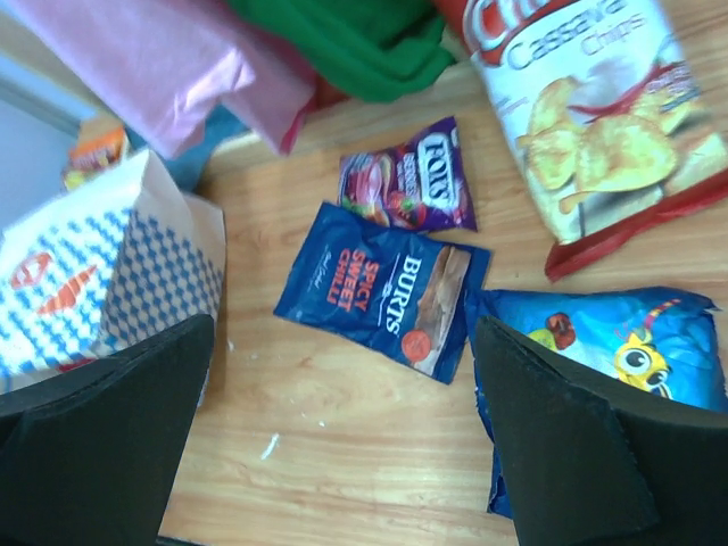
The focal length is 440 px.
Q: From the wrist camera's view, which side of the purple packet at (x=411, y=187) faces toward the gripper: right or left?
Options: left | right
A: left
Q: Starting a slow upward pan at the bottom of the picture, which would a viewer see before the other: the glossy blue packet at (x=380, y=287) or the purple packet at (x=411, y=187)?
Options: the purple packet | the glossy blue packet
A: the glossy blue packet
